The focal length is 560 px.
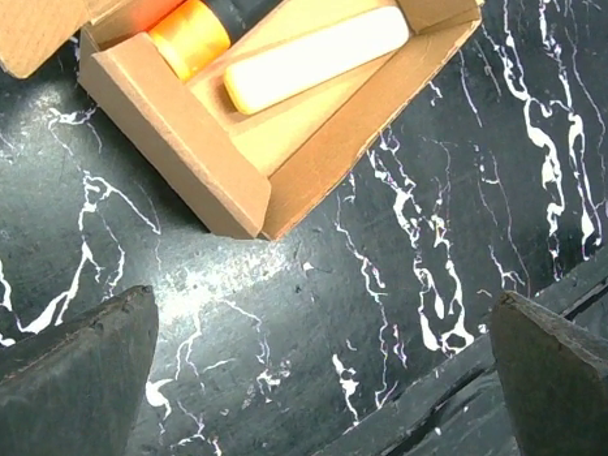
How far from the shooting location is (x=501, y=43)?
1.237ft

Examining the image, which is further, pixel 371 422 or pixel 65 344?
pixel 371 422

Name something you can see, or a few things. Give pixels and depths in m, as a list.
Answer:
- paper box (181, 134): 0.213 m

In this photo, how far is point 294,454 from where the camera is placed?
0.979ft

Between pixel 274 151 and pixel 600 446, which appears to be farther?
pixel 274 151

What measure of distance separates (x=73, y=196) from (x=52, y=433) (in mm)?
165

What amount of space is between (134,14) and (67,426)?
0.565ft

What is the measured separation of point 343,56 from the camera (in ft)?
0.959

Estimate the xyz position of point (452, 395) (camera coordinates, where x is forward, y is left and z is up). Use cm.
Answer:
(36.0, -9.7, -10.9)

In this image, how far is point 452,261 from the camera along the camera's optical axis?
35.4cm

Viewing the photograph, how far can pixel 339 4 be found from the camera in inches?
12.16

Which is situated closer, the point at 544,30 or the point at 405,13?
the point at 405,13

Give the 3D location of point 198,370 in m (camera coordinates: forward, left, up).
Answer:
(0.271, 0.050, -0.068)

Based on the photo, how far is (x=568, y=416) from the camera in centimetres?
9.9

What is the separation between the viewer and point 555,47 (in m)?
0.405

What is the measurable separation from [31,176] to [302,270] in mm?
136

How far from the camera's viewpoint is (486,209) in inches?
14.56

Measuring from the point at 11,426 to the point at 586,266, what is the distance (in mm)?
434
